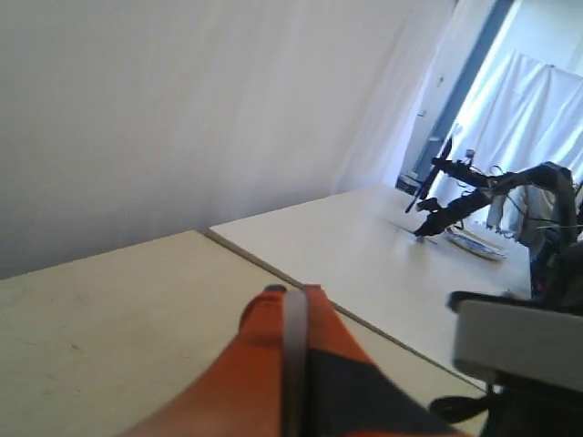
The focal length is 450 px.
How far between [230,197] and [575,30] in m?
3.366

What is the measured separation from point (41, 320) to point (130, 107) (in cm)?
41.5

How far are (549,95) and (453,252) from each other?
5.941ft

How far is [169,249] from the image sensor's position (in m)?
0.902

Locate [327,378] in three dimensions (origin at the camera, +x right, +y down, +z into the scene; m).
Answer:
(0.006, 0.030, 0.075)

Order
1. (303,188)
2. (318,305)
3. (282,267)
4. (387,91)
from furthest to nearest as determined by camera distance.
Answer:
(387,91), (303,188), (282,267), (318,305)

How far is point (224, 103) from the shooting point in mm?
1047

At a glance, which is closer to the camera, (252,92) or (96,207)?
(96,207)

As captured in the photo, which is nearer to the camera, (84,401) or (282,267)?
(84,401)

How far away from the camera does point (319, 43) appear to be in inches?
48.85

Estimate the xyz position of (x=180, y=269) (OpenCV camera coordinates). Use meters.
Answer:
(-0.206, 0.136, 0.846)

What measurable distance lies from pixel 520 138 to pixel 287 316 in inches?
126.70

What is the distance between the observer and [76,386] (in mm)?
524

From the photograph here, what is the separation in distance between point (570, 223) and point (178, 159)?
1.138 meters

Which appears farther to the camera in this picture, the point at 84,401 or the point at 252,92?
the point at 252,92

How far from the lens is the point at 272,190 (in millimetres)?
1390

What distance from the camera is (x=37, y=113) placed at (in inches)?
28.16

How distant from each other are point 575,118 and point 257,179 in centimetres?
236.5

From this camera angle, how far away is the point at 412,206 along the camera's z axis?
1.978 meters

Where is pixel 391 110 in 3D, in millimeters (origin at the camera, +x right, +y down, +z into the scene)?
(422, -366, 1879)

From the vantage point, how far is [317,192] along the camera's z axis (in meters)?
1.642

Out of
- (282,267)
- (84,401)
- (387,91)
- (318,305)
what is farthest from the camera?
(387,91)

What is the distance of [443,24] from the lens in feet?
6.199
